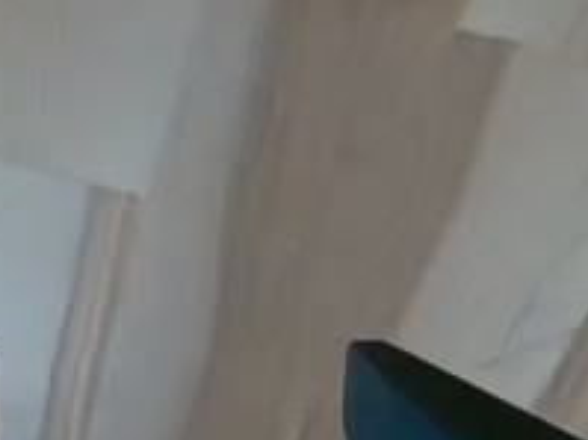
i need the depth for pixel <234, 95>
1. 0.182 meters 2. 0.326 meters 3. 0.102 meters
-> 1
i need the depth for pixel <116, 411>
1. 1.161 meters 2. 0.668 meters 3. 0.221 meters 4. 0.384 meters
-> 3
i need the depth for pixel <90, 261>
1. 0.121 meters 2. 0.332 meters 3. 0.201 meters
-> 3
